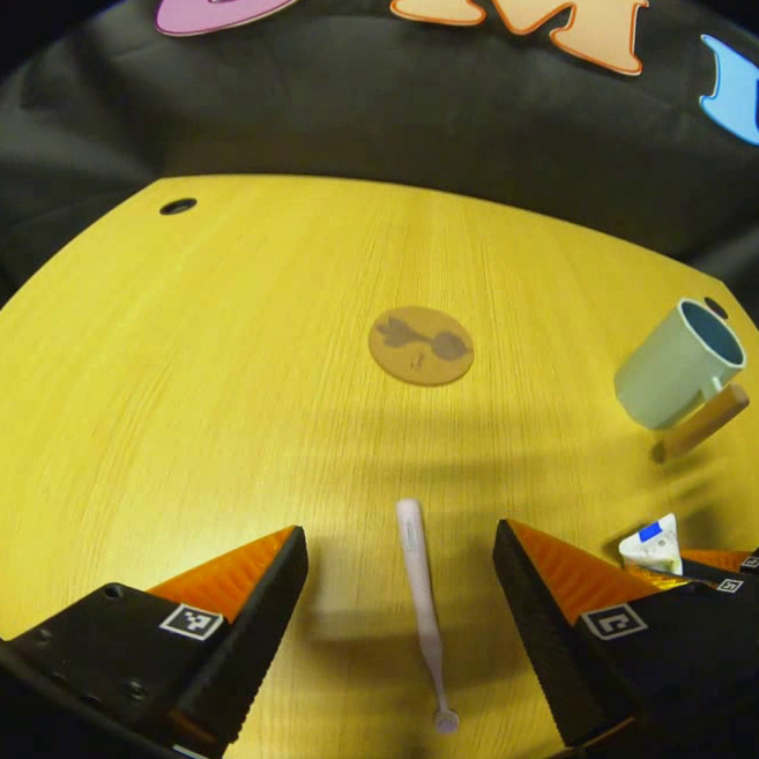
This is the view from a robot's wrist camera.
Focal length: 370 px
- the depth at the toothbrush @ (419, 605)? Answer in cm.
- About 16.5 cm from the camera.
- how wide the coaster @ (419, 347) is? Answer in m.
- Approximately 0.086 m.
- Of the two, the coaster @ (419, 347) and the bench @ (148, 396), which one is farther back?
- The coaster is the farther one.
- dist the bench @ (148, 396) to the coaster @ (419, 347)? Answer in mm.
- 212 mm or so.
